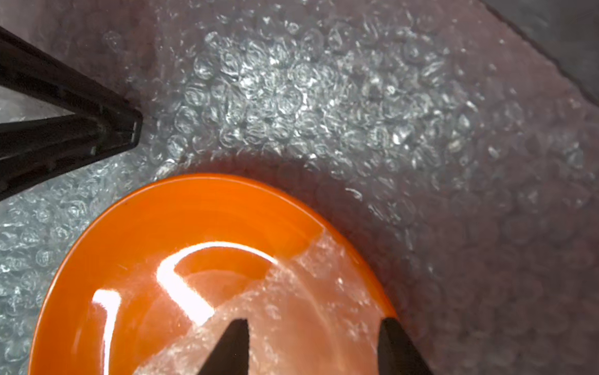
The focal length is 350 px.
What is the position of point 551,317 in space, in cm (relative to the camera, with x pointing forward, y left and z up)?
(11.9, -8.5, -4.0)

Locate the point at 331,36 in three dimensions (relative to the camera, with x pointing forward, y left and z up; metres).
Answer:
(0.137, -0.014, 0.059)

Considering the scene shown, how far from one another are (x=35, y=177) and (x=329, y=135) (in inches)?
4.25

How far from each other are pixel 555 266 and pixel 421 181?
0.05m

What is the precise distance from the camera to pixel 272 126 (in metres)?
0.14

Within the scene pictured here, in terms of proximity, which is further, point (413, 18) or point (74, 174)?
point (74, 174)

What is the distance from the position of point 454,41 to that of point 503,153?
43 millimetres

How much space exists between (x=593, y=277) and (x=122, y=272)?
0.17 metres

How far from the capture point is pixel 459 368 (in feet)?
0.41

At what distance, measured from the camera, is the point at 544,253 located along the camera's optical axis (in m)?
0.12

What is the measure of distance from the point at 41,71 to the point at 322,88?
3.84 inches

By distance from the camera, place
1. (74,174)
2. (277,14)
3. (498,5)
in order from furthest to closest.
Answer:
(74,174), (277,14), (498,5)

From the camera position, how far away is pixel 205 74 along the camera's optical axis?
15.2 centimetres

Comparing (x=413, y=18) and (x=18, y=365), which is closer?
(x=413, y=18)

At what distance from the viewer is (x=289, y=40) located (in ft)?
0.47

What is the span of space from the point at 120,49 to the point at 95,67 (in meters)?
0.02

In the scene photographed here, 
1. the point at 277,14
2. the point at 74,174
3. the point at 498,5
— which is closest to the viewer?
the point at 498,5

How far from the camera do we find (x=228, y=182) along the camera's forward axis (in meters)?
0.13

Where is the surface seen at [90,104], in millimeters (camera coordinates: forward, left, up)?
(128, 78, 30)

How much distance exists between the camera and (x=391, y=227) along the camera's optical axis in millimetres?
132

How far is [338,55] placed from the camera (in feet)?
0.45

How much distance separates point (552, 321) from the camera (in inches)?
4.67

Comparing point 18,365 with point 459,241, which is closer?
point 459,241
